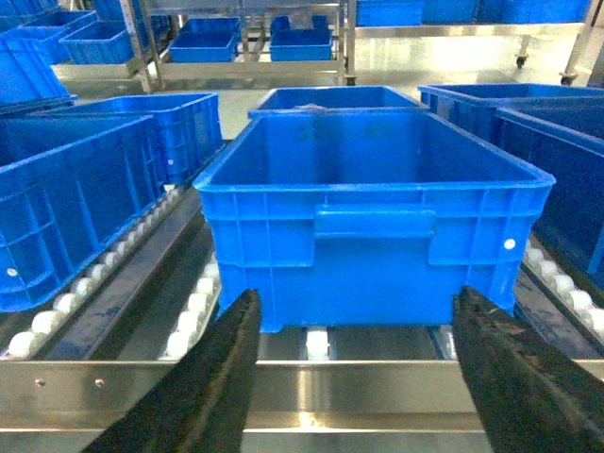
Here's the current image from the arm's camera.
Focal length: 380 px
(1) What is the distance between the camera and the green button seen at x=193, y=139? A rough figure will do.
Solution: I can't tell, because I don't see any green button.
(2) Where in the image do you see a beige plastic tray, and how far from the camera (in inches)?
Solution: I don't see any beige plastic tray in this image.
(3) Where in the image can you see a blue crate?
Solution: x=372, y=208
